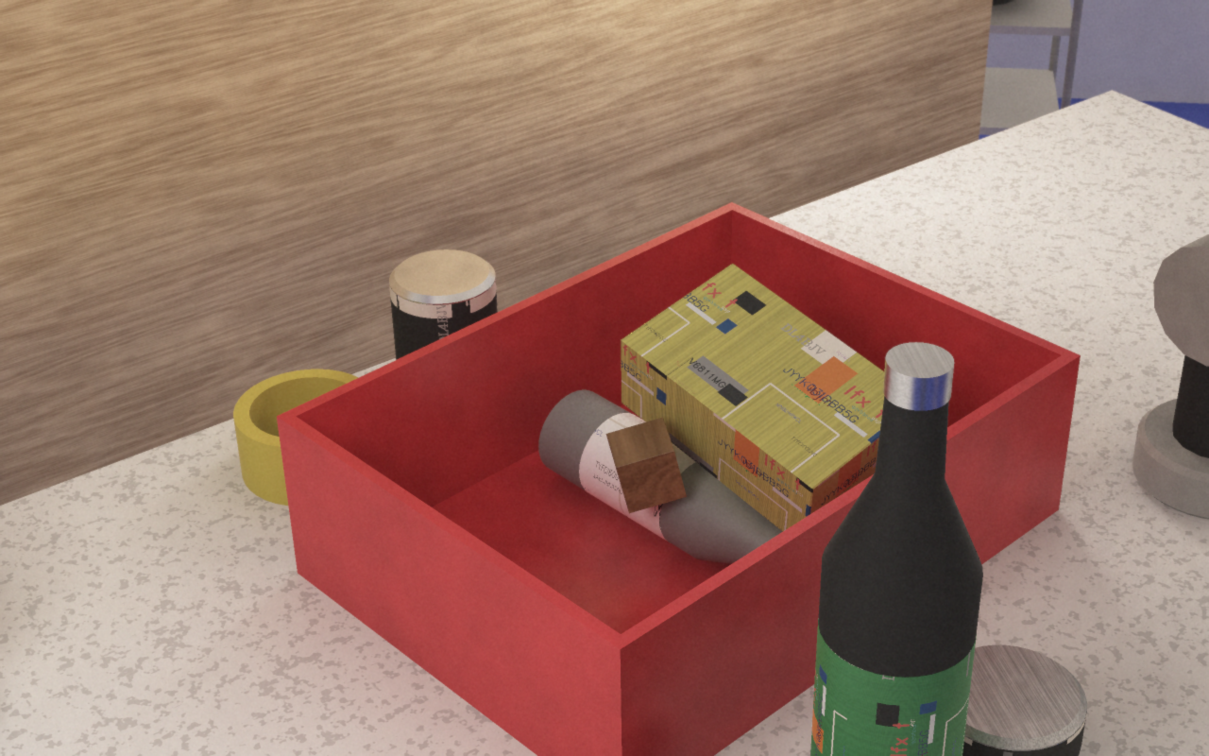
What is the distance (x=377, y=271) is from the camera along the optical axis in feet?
5.18

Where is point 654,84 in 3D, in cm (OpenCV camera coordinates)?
(4.5, -26.6, 167.8)

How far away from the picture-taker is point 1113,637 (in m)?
1.12

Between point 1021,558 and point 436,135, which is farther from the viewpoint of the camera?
point 436,135

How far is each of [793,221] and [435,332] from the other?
0.43m

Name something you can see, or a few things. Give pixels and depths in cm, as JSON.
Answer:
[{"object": "box", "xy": [757, 395], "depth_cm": 112.3}, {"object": "cube", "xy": [646, 465], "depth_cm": 112.3}]

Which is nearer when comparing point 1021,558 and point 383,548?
point 383,548

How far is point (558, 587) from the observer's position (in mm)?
1162

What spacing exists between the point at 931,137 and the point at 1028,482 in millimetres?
830

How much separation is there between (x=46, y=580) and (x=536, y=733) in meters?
0.36

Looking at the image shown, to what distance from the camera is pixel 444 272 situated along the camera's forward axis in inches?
50.69

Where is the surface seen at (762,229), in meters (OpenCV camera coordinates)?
(0.113, -0.106, 1.323)

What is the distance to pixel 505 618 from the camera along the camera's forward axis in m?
1.01

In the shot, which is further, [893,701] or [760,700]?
[760,700]

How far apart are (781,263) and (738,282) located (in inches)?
5.58

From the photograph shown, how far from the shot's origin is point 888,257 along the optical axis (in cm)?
152.4

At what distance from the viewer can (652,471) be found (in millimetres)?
1126

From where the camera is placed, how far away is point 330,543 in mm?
1132
